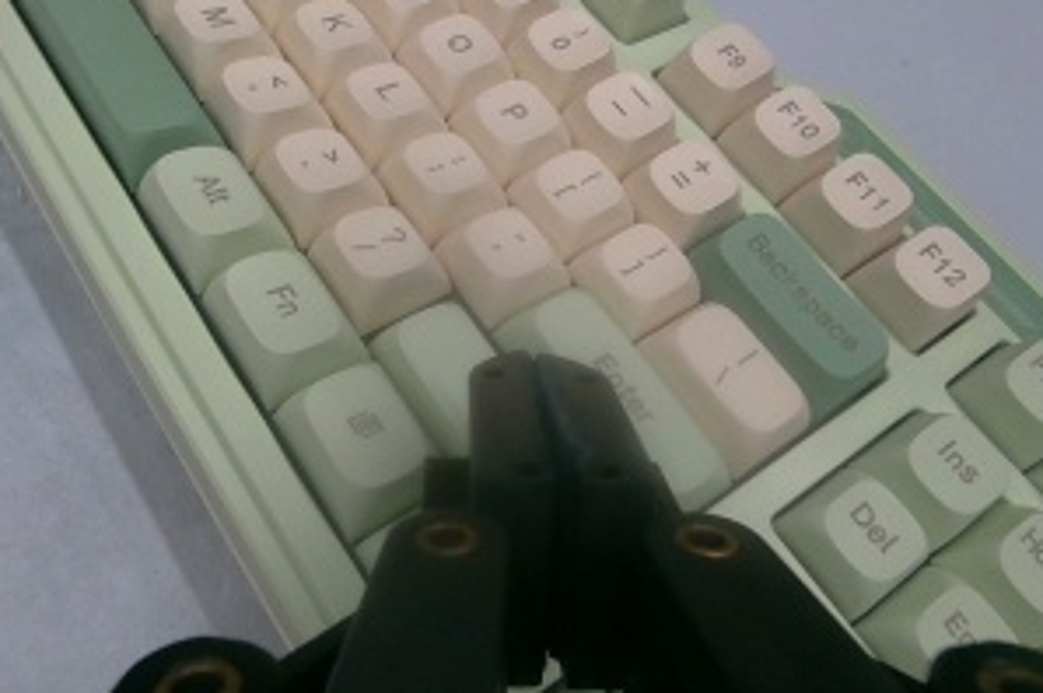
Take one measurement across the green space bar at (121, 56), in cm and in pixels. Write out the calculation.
Actual size ≈ 1.7 cm
Edge pixels: (69, 89), (152, 37)
Size in the image = √((152 - 69)² + (89 - 37)²) = 98 px
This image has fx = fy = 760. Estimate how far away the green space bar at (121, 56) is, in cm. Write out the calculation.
Distance from the camera = focal length × actual size / size in the image = 760 × 1.7 / 98 = 13.2 cm
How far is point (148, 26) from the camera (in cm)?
14.1
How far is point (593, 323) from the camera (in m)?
0.121
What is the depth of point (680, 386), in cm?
12.2
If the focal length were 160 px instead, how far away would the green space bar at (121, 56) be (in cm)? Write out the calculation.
Distance from the camera = focal length × actual size / size in the image = 160 × 1.7 / 98 = 2.8 cm
